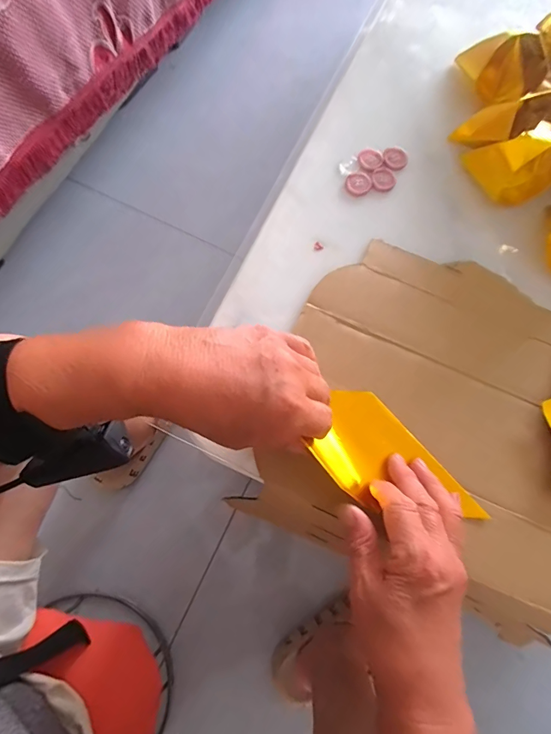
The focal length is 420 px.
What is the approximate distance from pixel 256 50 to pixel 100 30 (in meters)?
0.64

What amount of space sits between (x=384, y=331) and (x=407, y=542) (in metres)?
0.18

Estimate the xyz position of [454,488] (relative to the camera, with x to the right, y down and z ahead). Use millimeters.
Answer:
(142, 96, 331)

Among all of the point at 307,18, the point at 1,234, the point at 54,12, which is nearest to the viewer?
the point at 54,12

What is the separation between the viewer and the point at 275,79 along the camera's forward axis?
1.20m

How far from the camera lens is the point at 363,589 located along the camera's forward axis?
0.26 metres

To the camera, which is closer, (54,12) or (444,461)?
(444,461)

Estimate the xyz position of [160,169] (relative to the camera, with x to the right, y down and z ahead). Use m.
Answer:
(-0.335, -0.576, 1.218)

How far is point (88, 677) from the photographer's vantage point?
0.41 meters

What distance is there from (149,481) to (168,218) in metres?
0.86

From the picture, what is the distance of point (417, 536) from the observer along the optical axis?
266 mm

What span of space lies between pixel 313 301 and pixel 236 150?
1079 millimetres

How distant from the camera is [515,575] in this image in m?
0.32

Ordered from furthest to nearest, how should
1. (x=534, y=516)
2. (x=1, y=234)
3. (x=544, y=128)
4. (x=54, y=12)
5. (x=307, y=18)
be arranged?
(x=307, y=18) > (x=1, y=234) > (x=54, y=12) > (x=544, y=128) > (x=534, y=516)

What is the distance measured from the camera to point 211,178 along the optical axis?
4.199 ft

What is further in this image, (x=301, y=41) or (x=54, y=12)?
(x=301, y=41)

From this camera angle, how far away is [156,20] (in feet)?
2.41

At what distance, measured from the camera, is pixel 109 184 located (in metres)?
1.18

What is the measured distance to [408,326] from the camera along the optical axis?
37.2cm

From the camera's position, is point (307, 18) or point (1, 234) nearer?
point (1, 234)

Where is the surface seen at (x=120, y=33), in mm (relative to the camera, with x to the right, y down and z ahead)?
(-257, -553, 691)

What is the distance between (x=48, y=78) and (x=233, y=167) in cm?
71.0

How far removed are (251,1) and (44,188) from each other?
2.758 feet
